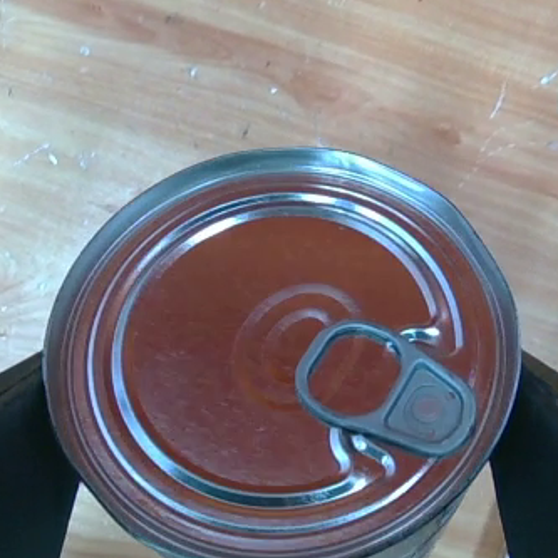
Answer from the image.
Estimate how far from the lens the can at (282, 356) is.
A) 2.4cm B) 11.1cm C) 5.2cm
B) 11.1cm
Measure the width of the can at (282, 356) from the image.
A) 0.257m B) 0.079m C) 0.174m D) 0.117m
B) 0.079m
